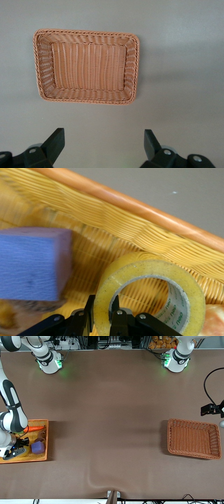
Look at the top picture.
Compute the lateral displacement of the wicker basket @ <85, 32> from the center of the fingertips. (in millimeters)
Roughly 78 mm left for the wicker basket @ <85, 32>.
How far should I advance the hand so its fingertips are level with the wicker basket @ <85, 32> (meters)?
0.287 m from the fingertips.
